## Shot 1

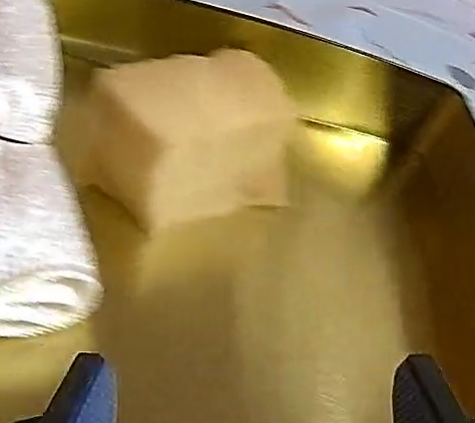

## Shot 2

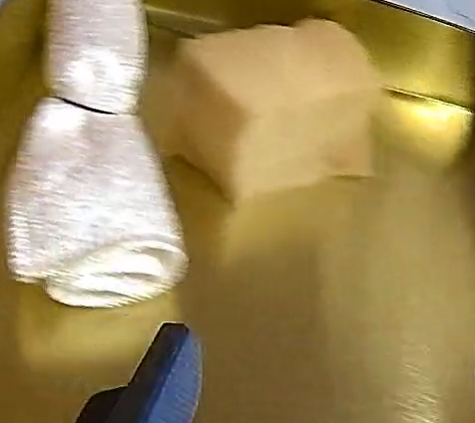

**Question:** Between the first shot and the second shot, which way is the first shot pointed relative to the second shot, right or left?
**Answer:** Right

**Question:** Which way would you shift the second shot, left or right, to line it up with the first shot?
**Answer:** Left

